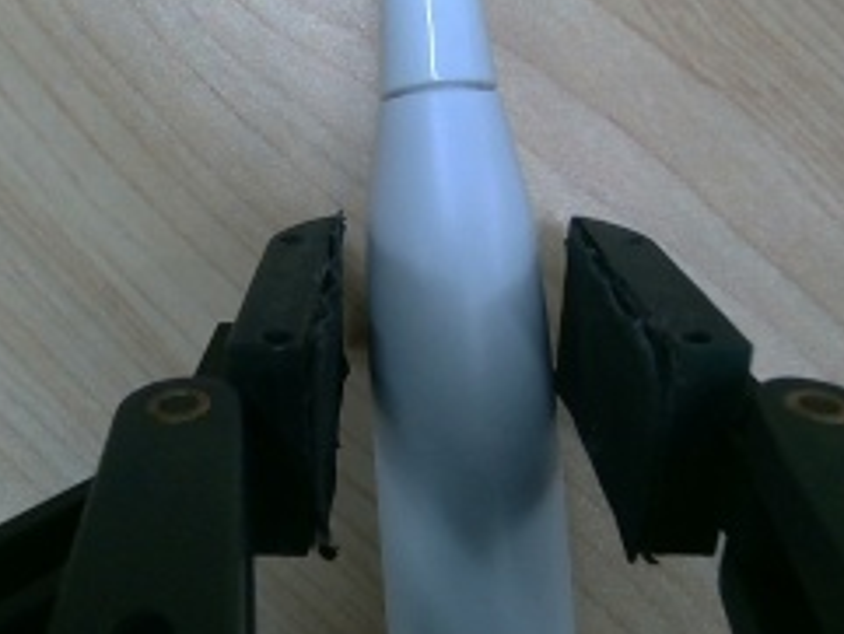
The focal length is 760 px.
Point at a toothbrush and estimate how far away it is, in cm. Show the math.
Location: (478, 572)
Edges: (370, 238), (530, 227)
Apparent span = √((530 - 370)² + (238 - 227)²) = 160 px
Actual span ≈ 1.8 cm
Depth = focal length · actual span / apparent span = 760 · 1.8 / 160 = 8.6 cm
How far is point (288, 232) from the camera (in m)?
0.090
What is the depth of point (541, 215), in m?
0.115
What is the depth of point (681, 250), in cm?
11.5
